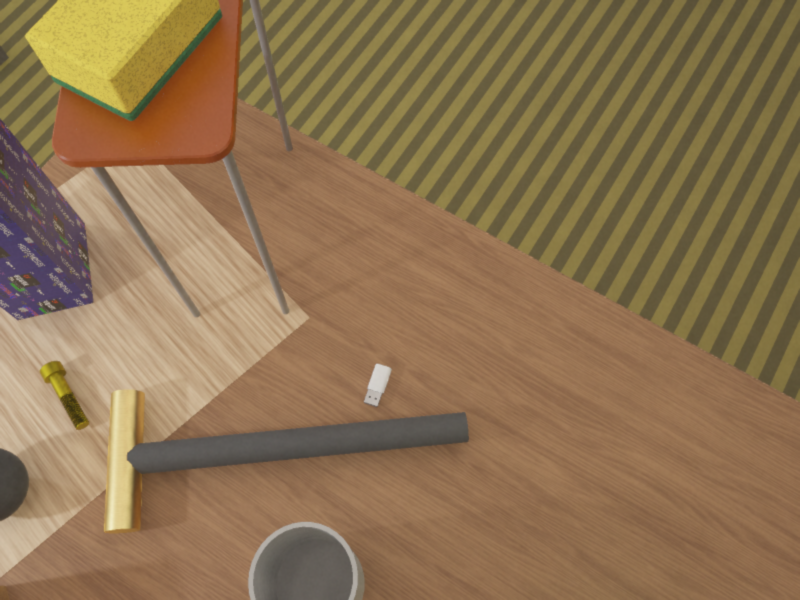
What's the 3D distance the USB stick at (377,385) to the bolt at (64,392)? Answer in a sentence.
The bolt at (64,392) lies at a distance from the USB stick at (377,385) of about 26.0 centimeters.

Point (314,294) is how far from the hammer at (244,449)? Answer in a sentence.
The estimated distance from point (314,294) to the hammer at (244,449) is 15.4 centimeters.

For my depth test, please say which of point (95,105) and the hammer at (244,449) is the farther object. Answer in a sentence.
Between the hammer at (244,449) and point (95,105), the one that lies farther from the camera is the hammer at (244,449).

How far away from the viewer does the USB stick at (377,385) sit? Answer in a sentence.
In camera coordinates, the USB stick at (377,385) has a depth of 63.8 centimeters.

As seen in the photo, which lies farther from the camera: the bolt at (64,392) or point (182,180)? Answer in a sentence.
For the bolt at (64,392) versus point (182,180), the deeper object is point (182,180).

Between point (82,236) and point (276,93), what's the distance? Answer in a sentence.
The direct distance between point (82,236) and point (276,93) works out to 22.1 centimeters.

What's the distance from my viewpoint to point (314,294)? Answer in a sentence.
Judging by eye, point (314,294) is 67.8 centimeters from the camera.

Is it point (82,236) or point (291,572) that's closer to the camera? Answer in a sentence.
Between point (82,236) and point (291,572), the lens is nearest to point (291,572).

